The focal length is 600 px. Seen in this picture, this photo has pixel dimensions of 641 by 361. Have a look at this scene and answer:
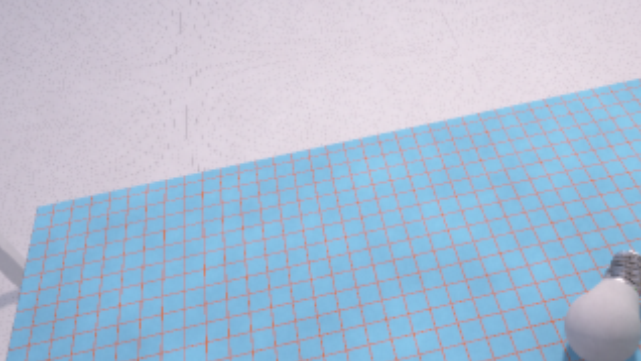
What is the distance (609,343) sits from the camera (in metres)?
0.325

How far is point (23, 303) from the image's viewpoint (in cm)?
46.7

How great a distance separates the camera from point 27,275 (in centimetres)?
48.4

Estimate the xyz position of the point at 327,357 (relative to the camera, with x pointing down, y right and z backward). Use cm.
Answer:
(11.6, 0.6, -39.2)

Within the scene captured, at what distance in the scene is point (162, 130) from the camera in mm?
1903

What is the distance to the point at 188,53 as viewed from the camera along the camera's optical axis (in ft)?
7.055

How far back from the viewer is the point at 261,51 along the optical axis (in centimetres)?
209.5

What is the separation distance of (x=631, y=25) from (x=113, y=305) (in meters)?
1.946

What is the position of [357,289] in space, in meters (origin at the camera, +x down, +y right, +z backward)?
(0.077, 0.027, -0.423)

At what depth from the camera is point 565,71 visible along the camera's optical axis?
178.7 centimetres

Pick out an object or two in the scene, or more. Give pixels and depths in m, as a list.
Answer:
- bulb [609,313]: 0.328 m

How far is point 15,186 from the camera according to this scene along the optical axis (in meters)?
1.839
